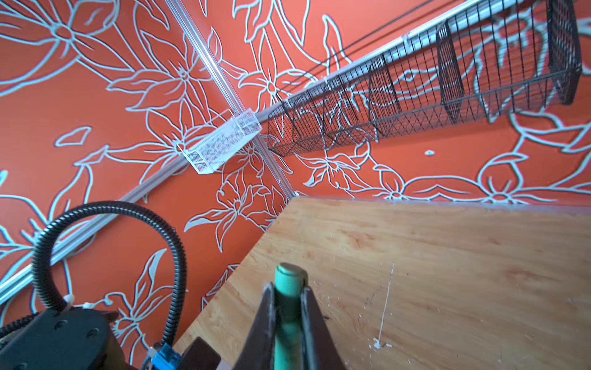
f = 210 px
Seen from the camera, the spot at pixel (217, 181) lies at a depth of 32 inches.
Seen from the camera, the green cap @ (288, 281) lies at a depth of 3 inches.
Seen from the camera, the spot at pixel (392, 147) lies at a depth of 23 inches.
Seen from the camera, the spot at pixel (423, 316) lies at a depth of 15 inches.
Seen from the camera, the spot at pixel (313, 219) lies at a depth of 31 inches.
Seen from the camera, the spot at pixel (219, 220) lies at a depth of 32 inches.
